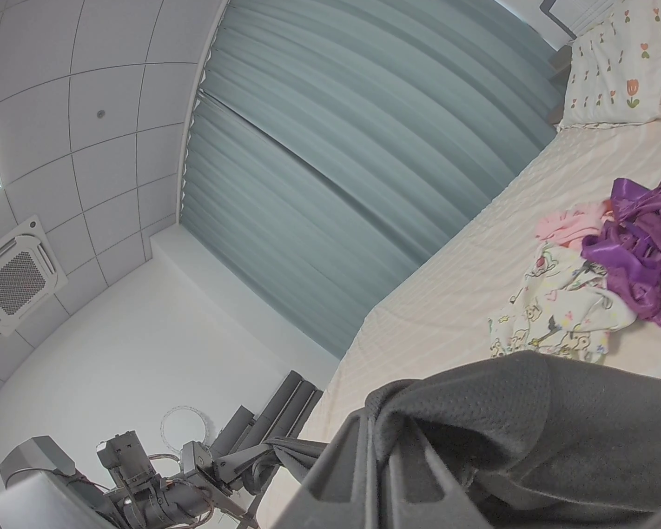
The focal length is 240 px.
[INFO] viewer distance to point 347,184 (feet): 5.7
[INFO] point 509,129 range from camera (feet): 3.4
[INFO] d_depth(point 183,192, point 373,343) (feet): 5.2
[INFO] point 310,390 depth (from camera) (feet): 8.2
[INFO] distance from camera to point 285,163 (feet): 6.2
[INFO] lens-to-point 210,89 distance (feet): 6.1
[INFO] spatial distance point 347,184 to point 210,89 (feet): 5.3
